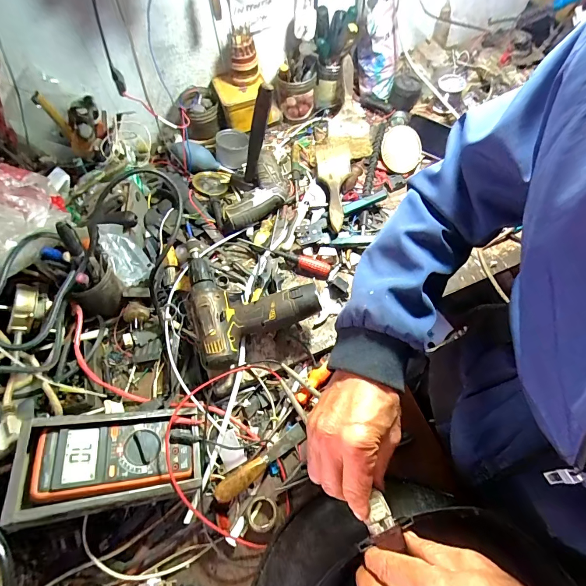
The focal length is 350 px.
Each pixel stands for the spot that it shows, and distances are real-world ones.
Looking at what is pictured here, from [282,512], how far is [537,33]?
1.142 meters

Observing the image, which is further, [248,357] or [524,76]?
[524,76]

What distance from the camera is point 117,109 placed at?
75.5 cm

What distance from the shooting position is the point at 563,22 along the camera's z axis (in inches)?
31.63

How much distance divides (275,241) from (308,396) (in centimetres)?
28.1

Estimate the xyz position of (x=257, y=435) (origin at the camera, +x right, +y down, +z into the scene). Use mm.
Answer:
(-53, 213, 523)

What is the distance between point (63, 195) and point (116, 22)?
11.86 inches

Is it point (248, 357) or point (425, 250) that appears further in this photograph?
point (248, 357)

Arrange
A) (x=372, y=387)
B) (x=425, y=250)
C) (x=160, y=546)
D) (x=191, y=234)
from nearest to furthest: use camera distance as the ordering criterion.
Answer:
(x=372, y=387)
(x=425, y=250)
(x=160, y=546)
(x=191, y=234)

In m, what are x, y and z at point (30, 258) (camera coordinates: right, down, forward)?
(-0.360, -0.047, 0.478)

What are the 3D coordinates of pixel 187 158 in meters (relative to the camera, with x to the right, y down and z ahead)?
(-0.209, -0.267, 0.692)

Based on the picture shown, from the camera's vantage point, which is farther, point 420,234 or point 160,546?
point 160,546

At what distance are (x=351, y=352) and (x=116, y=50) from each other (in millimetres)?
658

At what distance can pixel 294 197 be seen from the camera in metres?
0.682

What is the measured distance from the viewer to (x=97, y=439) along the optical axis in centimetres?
44.7

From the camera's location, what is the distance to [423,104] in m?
0.792

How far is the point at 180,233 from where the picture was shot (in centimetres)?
63.9

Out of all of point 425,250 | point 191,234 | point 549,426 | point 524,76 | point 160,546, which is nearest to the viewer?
point 549,426

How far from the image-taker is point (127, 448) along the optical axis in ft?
1.488

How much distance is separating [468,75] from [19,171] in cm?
87.3

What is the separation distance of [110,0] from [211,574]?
0.783 meters

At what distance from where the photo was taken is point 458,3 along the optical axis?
0.807 m

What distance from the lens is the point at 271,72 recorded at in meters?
0.838
